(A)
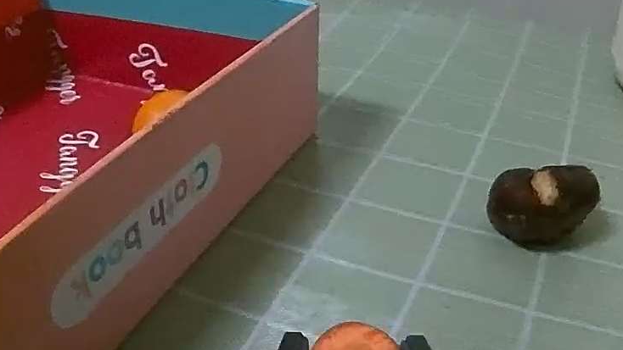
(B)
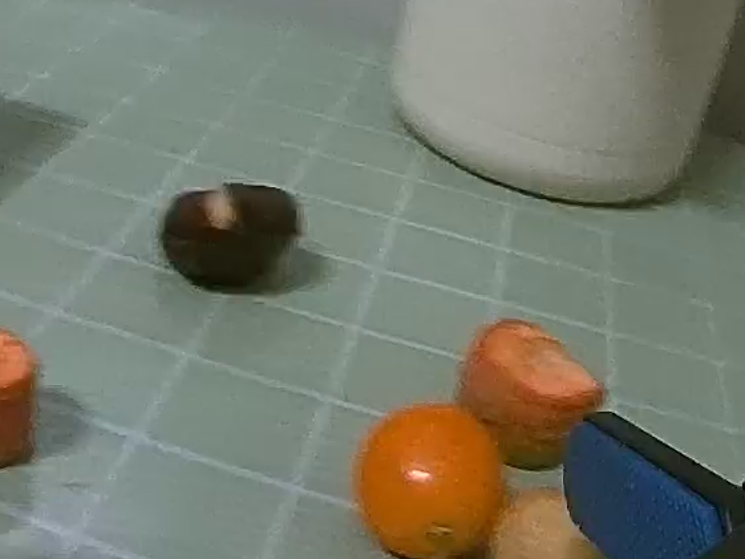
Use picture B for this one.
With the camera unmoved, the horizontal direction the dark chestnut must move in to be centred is right.
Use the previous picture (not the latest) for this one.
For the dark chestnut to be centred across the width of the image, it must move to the left.
